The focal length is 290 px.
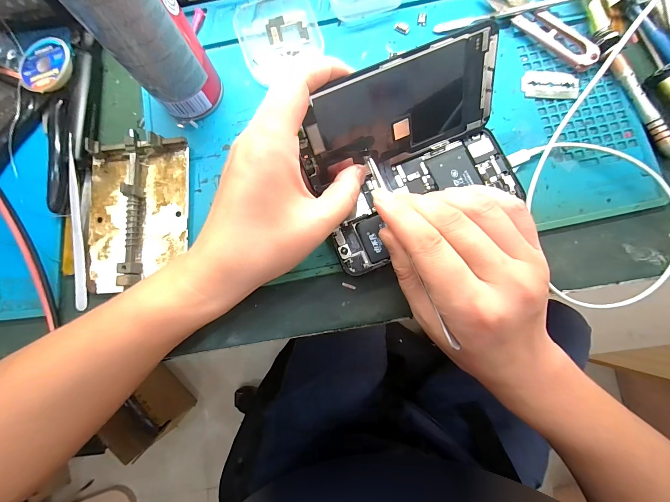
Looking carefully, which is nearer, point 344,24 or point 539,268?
point 539,268

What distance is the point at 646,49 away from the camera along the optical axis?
0.751 ft

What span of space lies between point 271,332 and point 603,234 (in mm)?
252

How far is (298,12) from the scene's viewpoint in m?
0.241

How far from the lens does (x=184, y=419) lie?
0.933 metres

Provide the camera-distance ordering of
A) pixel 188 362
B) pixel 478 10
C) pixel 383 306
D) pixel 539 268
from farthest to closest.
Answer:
1. pixel 188 362
2. pixel 478 10
3. pixel 383 306
4. pixel 539 268

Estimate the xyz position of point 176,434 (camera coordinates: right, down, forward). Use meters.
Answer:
(-0.506, 0.587, 0.930)

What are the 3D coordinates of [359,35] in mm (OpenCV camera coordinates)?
(20, -179, 243)

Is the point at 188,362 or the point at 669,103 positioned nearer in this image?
the point at 669,103

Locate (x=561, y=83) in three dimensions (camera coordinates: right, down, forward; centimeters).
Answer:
(17.6, -13.1, 22.6)

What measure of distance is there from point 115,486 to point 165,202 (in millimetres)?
1147

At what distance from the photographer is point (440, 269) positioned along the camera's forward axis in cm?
15.0

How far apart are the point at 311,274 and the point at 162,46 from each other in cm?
16.9

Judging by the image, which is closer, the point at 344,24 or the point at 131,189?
the point at 131,189

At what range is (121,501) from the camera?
2.876 ft

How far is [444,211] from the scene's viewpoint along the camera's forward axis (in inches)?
6.36

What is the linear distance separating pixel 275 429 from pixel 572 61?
20.89 inches

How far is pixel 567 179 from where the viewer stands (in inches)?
8.49

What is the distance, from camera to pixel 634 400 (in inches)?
33.88

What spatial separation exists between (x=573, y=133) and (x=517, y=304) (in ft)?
0.558

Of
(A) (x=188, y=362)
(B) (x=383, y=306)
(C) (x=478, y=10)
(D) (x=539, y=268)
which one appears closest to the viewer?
(D) (x=539, y=268)

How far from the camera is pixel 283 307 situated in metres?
0.214

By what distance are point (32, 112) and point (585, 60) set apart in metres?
0.439
